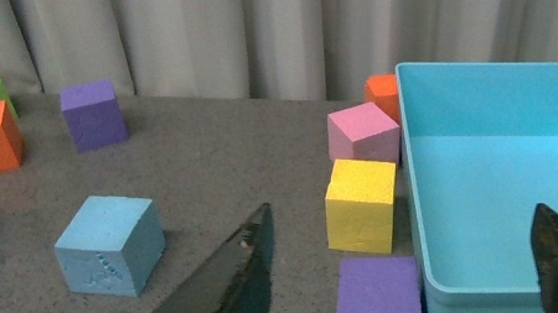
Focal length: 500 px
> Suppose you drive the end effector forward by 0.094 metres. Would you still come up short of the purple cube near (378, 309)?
yes
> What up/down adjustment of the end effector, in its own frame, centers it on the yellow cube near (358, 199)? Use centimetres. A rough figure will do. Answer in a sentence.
The gripper's vertical error to the yellow cube near (358, 199), expressed in its own frame, is 22 centimetres down.
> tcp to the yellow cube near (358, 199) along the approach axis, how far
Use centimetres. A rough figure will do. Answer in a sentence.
The gripper's remaining advance to be level with the yellow cube near (358, 199) is 26 centimetres.
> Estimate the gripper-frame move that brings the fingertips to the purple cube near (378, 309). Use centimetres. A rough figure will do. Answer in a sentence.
The fingertips will meet the purple cube near (378, 309) after a gripper-frame move of 1 centimetre to the right, 22 centimetres down and 15 centimetres forward.
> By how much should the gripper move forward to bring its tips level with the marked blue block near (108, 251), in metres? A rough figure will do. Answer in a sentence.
The remaining forward travel before the fingers are even with the marked blue block near (108, 251) is 0.20 metres.
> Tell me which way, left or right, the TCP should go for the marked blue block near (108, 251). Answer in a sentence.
The marked blue block near (108, 251) lies to the gripper's left.
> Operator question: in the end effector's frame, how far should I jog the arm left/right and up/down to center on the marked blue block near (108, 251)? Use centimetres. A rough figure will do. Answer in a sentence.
The in-plane displacement from the gripper axis to the marked blue block near (108, 251) amounts to 20 centimetres to the left and 23 centimetres down.
